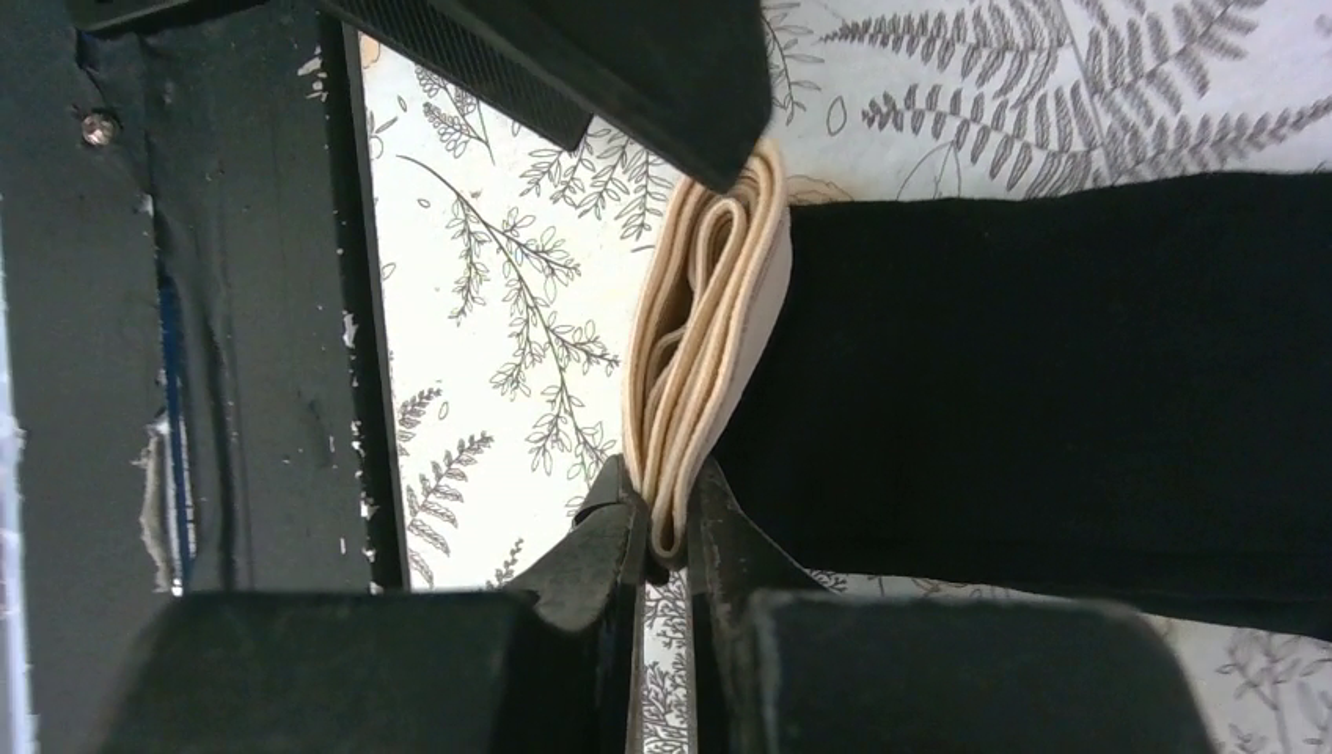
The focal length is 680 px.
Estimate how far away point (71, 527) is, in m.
0.202
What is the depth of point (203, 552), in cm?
19.5
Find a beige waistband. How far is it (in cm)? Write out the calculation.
Position in the image: (691, 330)
Edges: (635, 325), (758, 362)
Size in the image = sqrt((758 - 635)**2 + (362 - 325)**2) = 128 px
Real size ~ 2.3 cm
Depth = focal length * real size / size in the image = 680 * 2.3 / 128 = 12.2 cm
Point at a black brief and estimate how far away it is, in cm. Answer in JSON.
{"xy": [1037, 377], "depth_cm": 14.6}
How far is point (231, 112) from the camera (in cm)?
20.0
